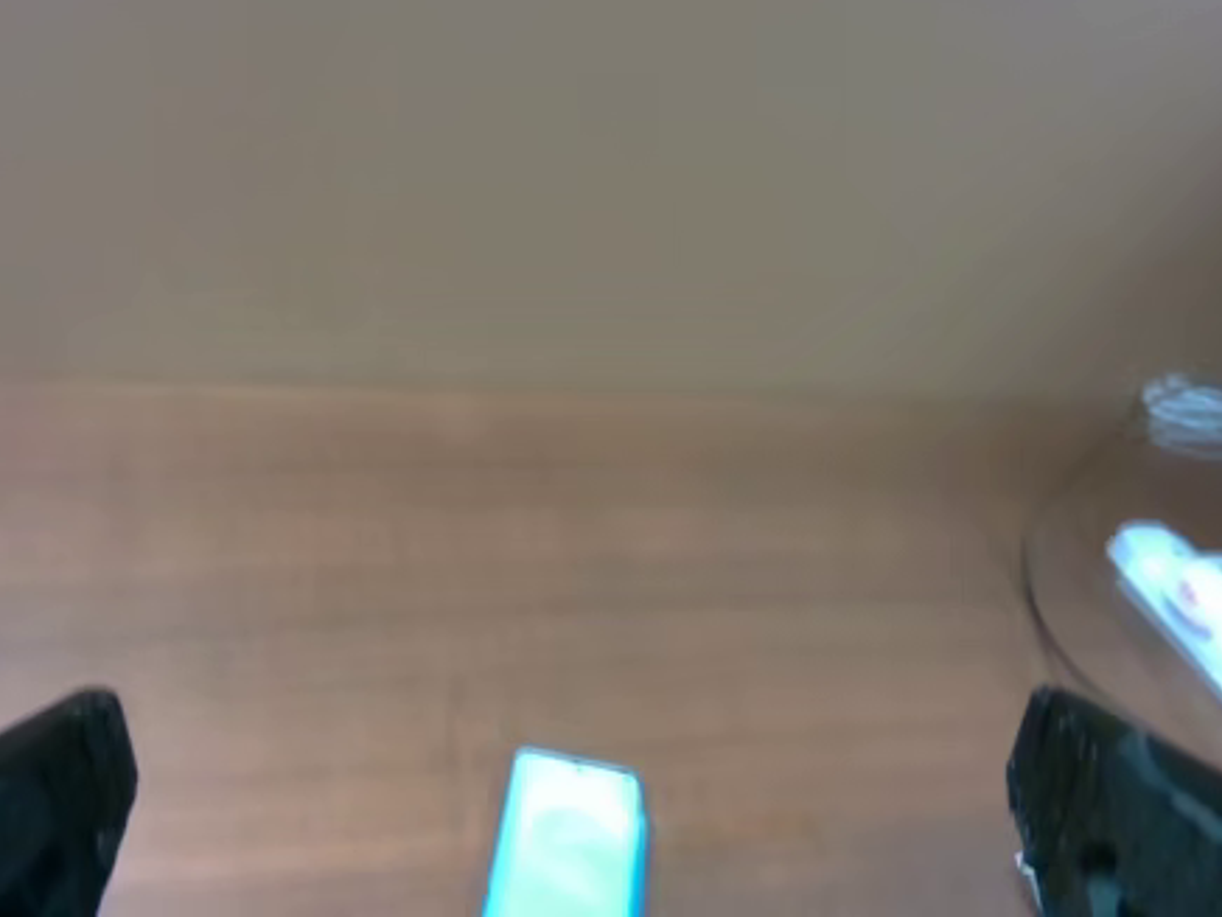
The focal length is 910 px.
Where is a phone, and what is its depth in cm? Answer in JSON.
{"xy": [573, 834], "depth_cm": 45.5}
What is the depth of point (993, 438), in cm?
82.8
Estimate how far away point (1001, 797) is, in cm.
52.0
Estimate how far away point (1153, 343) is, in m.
0.853
